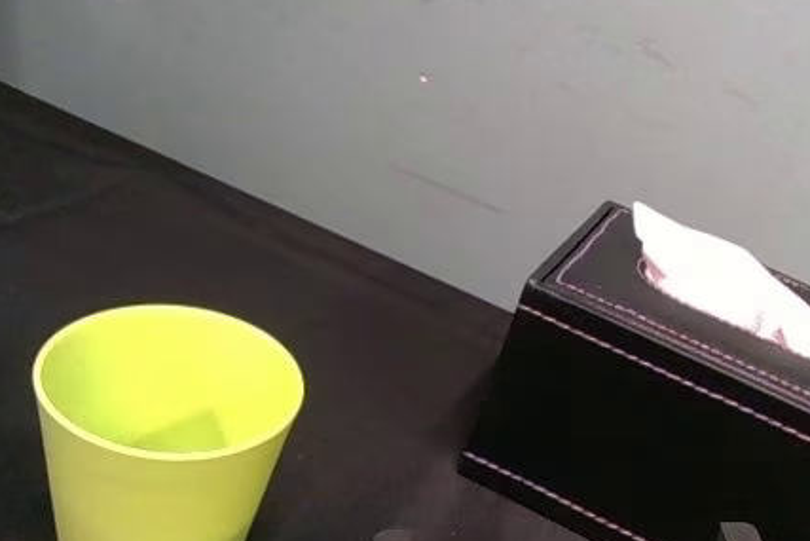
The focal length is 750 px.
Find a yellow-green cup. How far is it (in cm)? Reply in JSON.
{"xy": [165, 403], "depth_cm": 22.4}
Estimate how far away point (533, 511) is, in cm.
31.0
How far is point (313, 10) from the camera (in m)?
0.694
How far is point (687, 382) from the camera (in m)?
0.263
